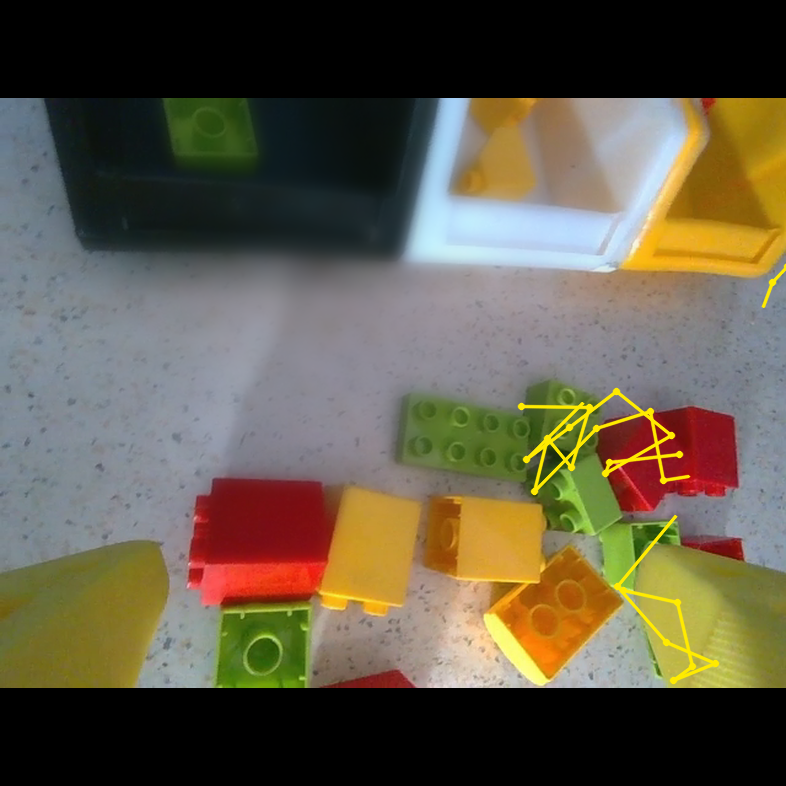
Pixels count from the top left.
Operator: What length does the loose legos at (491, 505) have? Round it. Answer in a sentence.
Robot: The estimate for the length of the loose legos at (491, 505) is 0.05 metres.
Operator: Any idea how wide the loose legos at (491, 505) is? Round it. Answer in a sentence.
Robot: The width across the loose legos at (491, 505) works out to 0.03 metres.
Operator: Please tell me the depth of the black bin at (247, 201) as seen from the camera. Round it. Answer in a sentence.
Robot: The z-distance from the camera to the black bin at (247, 201) is 0.17 metres.
